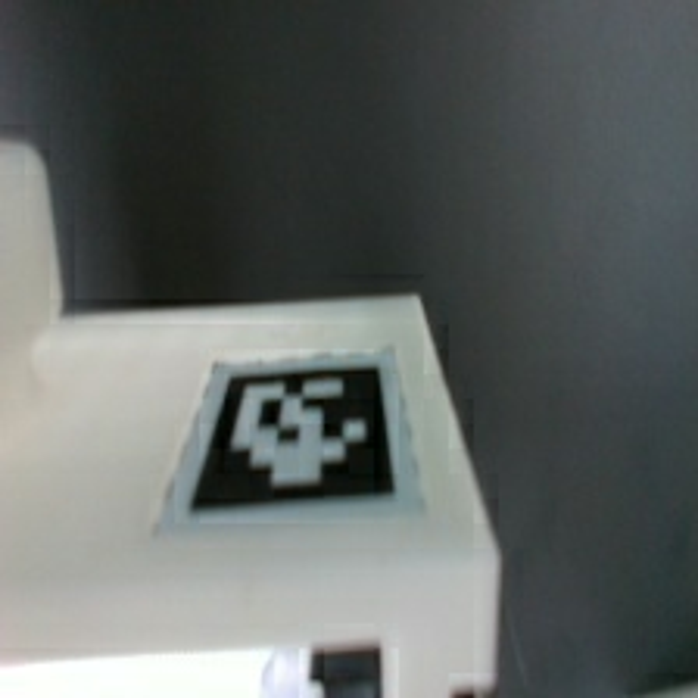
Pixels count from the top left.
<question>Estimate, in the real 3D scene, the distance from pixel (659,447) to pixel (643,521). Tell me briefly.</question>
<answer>Around 1.5 centimeters, point to point.</answer>
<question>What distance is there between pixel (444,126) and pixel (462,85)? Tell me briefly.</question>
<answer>I get 0.7 centimeters.</answer>
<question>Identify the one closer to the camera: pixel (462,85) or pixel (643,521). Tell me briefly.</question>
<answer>Pixel (462,85), by the look of it.</answer>
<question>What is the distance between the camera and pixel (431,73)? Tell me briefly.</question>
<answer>That's 12.3 centimeters.</answer>
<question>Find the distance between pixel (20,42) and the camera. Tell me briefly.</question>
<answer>Pixel (20,42) sits about 11.3 centimeters away.</answer>
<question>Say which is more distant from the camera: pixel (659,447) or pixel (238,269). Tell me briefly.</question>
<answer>Pixel (659,447), by depth.</answer>
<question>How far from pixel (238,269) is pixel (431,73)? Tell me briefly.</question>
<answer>That's roughly 5.7 centimeters.</answer>
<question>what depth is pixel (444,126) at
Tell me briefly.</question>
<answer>Pixel (444,126) sits about 12.6 centimeters away.</answer>
